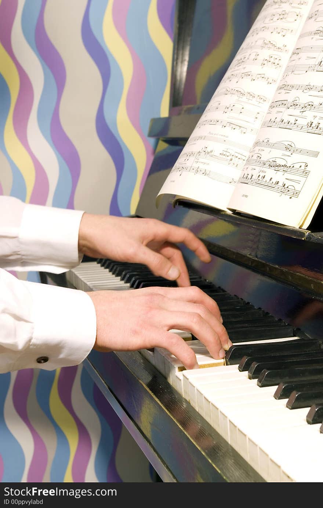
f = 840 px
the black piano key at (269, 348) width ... 10 mm.
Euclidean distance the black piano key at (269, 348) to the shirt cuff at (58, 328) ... 196 mm.
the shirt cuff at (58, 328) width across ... 78 mm.
